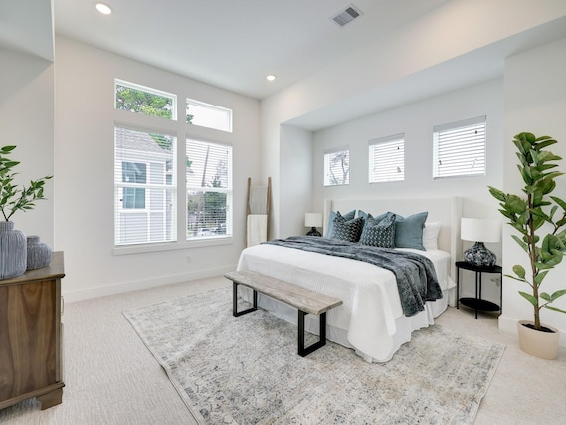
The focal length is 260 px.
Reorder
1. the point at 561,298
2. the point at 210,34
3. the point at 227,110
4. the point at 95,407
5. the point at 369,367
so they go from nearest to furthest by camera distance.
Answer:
the point at 95,407, the point at 369,367, the point at 561,298, the point at 210,34, the point at 227,110

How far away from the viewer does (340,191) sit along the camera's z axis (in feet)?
16.0

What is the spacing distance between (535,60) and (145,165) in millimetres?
4619

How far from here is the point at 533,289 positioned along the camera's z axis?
2.27 metres

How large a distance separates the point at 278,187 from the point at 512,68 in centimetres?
328

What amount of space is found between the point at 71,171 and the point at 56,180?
0.19 meters

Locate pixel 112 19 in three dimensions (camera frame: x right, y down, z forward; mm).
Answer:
(-1910, -2162, 2836)

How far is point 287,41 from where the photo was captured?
3.31m

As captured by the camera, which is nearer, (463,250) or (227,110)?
(463,250)

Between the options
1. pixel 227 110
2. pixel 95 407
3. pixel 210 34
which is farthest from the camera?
pixel 227 110

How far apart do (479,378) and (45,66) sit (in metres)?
4.94

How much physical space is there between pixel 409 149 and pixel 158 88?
12.7 ft

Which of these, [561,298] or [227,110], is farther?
[227,110]

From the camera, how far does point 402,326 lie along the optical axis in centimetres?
229

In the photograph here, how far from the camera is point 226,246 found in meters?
4.75

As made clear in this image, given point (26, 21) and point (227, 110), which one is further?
point (227, 110)

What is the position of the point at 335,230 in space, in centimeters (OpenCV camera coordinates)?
(77, 27, 392)

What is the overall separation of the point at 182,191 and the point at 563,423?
4387mm

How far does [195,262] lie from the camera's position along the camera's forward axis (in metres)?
4.33

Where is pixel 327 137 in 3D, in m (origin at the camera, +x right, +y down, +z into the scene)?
(0.85, -1.44, 5.09)

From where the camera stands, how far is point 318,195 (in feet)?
17.3

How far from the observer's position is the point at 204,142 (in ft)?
14.6

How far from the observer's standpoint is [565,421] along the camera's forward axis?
1.55m
